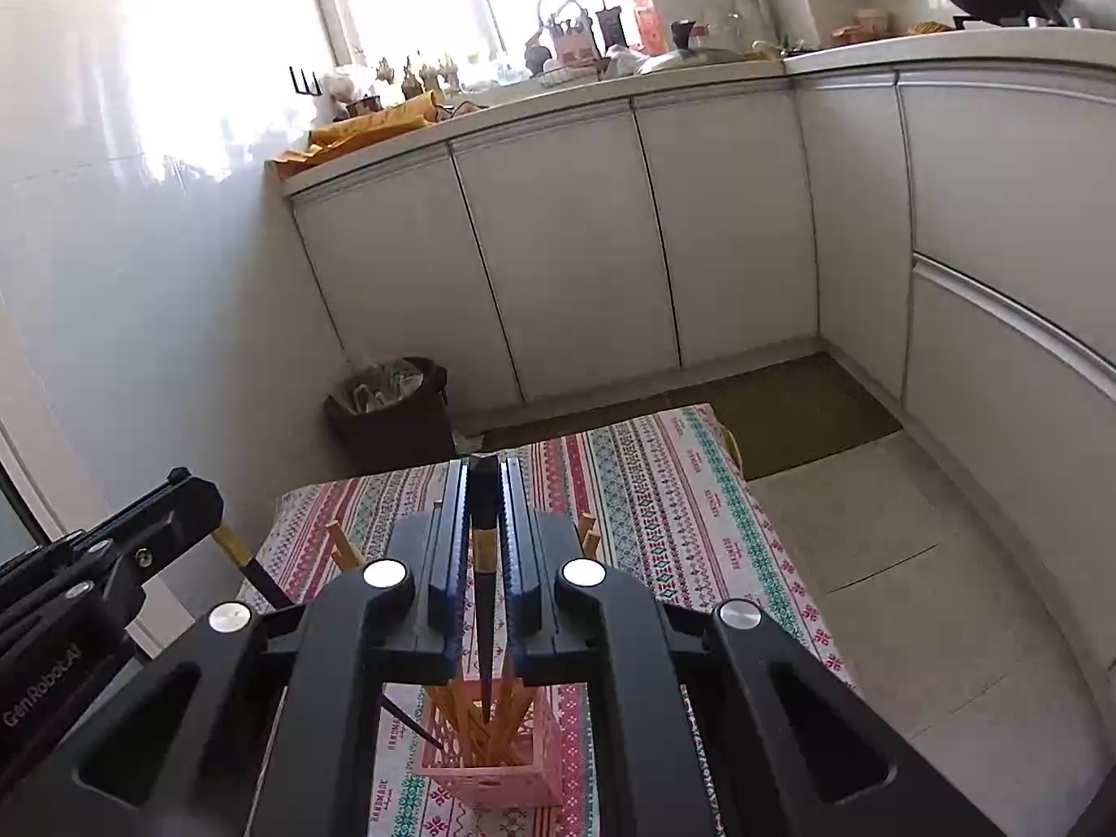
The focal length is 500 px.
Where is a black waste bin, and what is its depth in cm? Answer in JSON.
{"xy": [405, 434], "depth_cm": 103.0}
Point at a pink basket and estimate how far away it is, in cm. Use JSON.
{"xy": [536, 783], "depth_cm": 21.9}
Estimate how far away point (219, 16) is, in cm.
85.8
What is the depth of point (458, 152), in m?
1.03
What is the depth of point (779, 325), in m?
1.14
